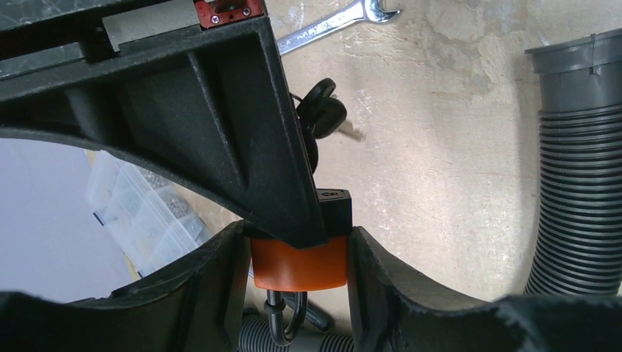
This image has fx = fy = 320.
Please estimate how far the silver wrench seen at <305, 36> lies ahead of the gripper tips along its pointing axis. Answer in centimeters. 20.2 centimeters.
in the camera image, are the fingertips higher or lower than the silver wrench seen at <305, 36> Lower.
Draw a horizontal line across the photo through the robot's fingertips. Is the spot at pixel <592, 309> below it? Yes.
